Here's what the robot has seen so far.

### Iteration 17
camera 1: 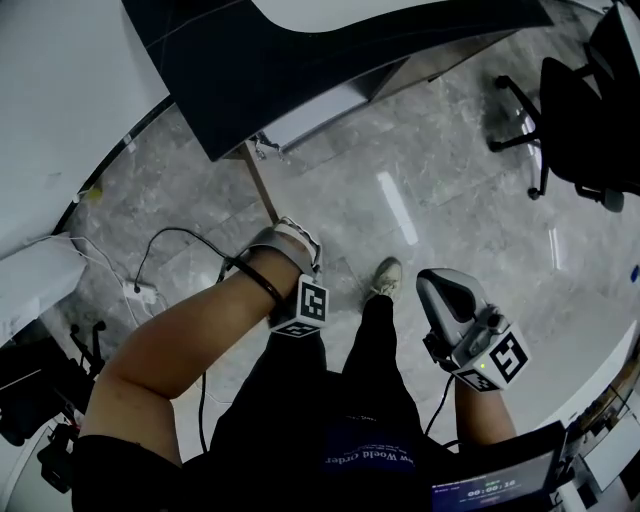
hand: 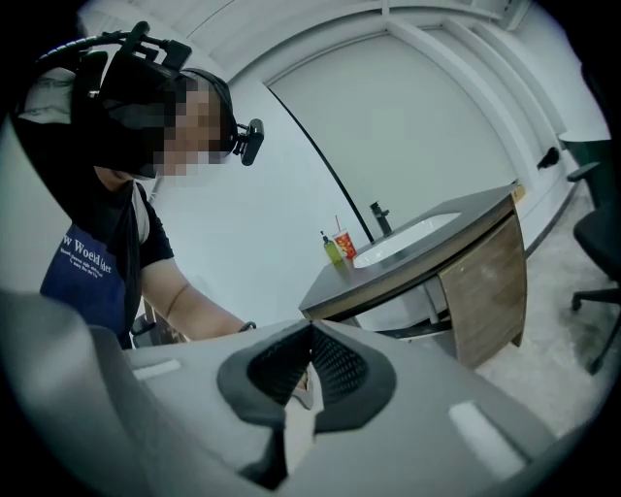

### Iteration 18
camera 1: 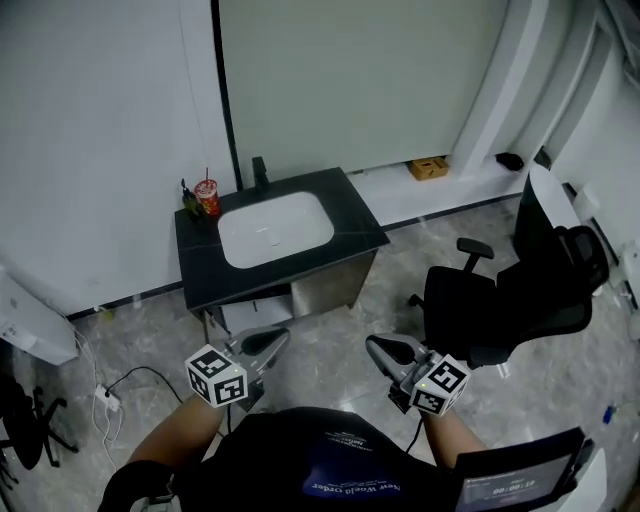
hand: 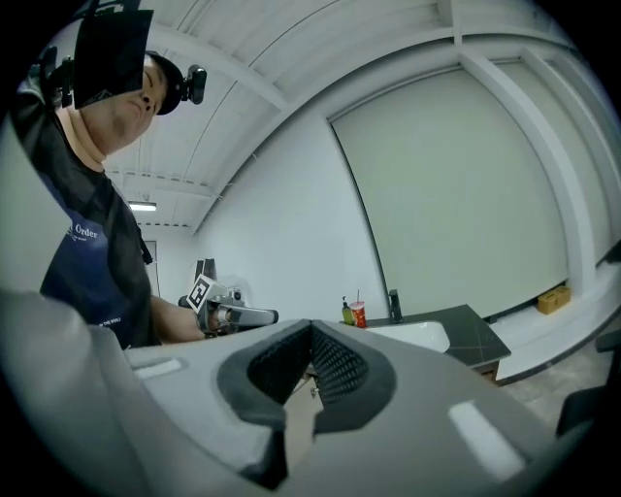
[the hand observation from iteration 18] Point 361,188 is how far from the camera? approximately 106.5 centimetres
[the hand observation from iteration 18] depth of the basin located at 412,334 approximately 53.8 centimetres
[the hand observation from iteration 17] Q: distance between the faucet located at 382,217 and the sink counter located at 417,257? approximately 38.2 centimetres
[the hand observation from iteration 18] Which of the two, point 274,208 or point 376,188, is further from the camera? point 274,208
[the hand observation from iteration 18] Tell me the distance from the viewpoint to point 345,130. approximately 112.2 centimetres
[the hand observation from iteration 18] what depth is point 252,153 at approximately 163.4 centimetres
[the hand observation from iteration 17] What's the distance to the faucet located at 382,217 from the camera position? approximately 64.1 centimetres
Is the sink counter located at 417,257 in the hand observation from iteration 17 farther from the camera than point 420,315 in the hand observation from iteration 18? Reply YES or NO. NO
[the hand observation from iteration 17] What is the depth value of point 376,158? approximately 85.0 centimetres
